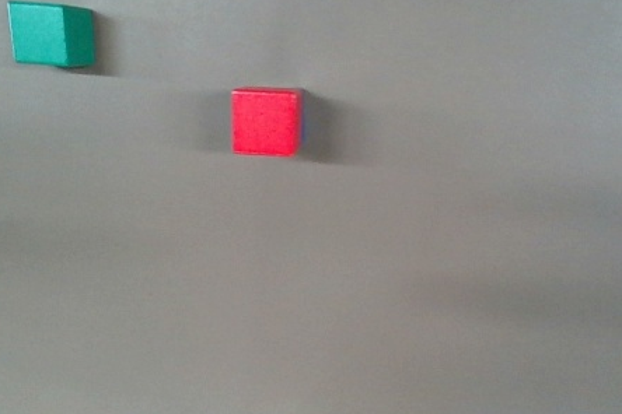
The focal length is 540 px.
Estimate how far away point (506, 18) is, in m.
0.47
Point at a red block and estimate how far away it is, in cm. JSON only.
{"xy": [266, 115], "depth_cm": 43.9}
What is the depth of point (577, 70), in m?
0.48
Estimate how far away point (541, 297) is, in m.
0.56
